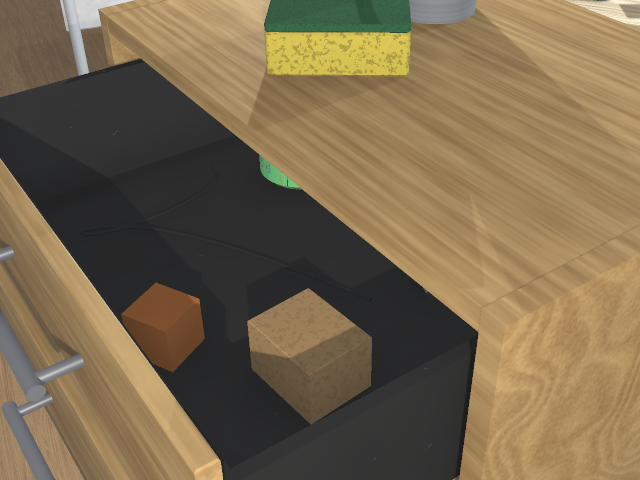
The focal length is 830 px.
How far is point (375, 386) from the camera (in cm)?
53.0
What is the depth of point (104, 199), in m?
0.708
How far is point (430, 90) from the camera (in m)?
0.560
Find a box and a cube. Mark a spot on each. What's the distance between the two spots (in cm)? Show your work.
Box: at (310, 354), depth ≈ 49.2 cm
Cube: at (165, 325), depth ≈ 52.6 cm
Offset in the image plane ≈ 9.4 cm
Depth offset = 52.6 − 49.2 = 3.4 cm
Total distance = √(offset in the image plane² + depth offset²) = √(9.4² + 3.4²) = 10.0 cm
